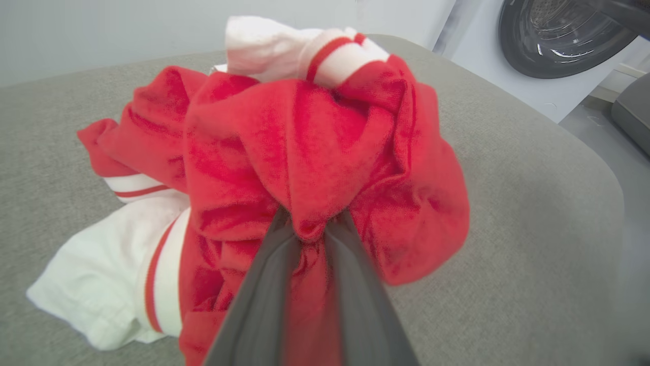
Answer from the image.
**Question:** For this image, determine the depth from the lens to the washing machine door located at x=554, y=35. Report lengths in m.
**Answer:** around 0.71 m

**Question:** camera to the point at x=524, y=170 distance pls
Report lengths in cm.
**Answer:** around 27 cm

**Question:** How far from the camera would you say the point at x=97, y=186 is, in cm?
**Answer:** around 15 cm

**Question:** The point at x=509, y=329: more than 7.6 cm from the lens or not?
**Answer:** yes

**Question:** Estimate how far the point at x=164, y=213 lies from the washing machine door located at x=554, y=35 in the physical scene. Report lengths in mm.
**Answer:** around 1076 mm

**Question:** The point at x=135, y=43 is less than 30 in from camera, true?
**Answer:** yes

